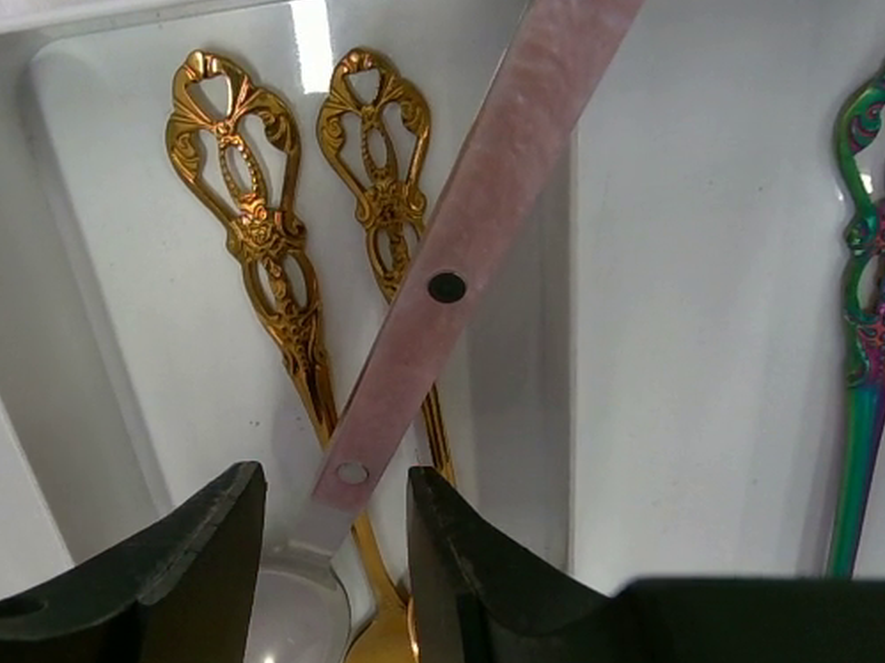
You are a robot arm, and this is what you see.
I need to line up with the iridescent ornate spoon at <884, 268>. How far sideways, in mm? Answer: Best guess: 103 mm right.
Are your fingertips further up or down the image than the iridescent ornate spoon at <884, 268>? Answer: In the image, the fingertips appear further down.
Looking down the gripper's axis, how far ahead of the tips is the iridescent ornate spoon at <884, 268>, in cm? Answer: 1.9 cm from the fingertips.
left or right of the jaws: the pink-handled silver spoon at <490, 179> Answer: Right, that's it.
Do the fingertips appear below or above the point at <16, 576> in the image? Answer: The fingertips appear above the point at <16, 576> in the image.
